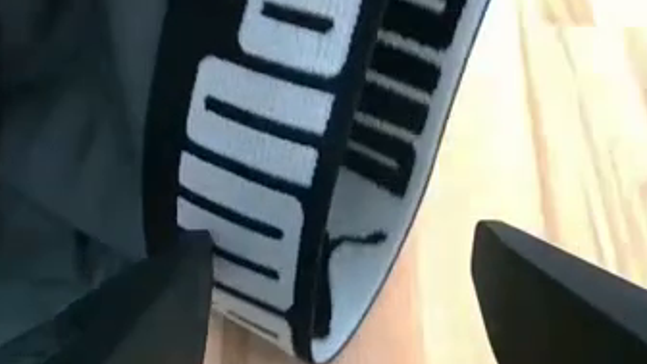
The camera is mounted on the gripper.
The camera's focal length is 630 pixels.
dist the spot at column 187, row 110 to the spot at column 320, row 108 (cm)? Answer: Approximately 2.2cm.
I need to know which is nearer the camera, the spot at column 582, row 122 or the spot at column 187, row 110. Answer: The spot at column 187, row 110.
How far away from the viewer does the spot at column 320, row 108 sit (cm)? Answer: Approximately 8.9cm.
